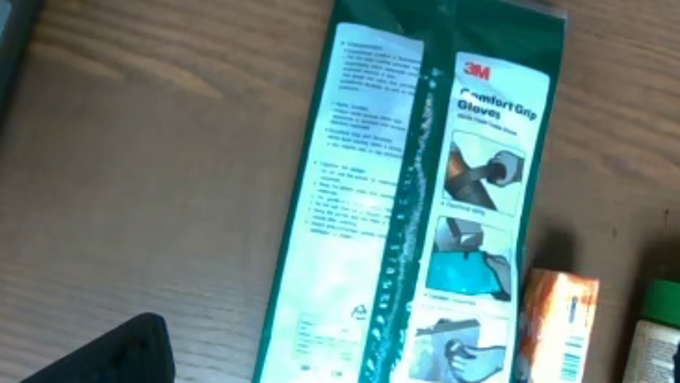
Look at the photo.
Relative to the gripper, how far over to the left or right is the green-lidded jar at (679, 302)? Answer in mm.
=> 150 mm right
Tell me whether the small orange box at (558, 311) sits left of the fingers. (yes/no)
=> no
